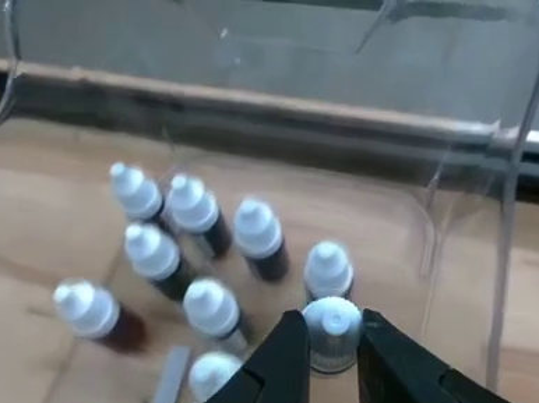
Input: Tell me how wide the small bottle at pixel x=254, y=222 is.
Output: 2cm.
